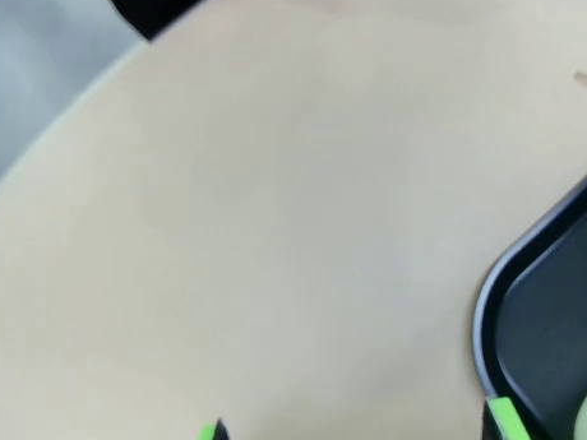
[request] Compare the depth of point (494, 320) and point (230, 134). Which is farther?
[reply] point (230, 134)
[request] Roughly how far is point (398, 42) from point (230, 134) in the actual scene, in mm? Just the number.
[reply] 124
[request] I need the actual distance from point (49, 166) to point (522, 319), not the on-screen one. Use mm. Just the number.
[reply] 350
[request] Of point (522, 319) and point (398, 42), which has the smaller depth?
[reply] point (522, 319)
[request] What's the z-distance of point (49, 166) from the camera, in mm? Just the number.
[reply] 337
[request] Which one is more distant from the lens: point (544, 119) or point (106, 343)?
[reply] point (106, 343)
